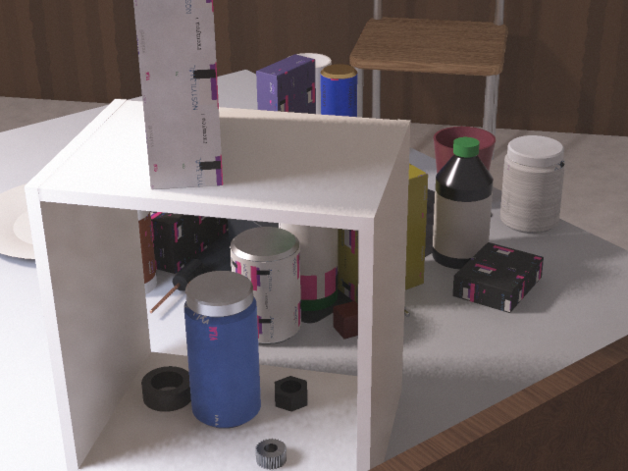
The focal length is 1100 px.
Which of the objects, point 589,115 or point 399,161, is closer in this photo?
point 399,161

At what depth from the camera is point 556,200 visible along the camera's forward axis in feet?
4.596

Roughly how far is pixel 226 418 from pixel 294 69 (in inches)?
22.77

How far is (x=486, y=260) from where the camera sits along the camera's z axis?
1.298 m

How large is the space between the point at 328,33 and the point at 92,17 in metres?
0.865

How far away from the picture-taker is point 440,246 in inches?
52.67

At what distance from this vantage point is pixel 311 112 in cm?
152.0

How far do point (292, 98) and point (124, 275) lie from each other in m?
0.487

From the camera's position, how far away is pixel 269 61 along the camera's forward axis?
3.927 m

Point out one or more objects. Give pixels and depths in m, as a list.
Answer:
- screwdriver [183,279]: 1.289 m
- nut [290,393]: 1.073 m

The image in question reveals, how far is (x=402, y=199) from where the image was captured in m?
0.982

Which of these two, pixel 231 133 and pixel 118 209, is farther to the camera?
pixel 118 209

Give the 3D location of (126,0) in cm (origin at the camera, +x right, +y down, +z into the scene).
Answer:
(-66.9, -83.7, 392.5)

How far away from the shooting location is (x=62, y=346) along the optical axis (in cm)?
94.4

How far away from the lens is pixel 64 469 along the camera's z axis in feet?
3.350

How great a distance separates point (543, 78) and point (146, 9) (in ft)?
10.244

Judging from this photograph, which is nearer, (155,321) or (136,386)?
(136,386)

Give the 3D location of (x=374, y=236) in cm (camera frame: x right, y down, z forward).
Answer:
(4.5, 0.1, 82.8)
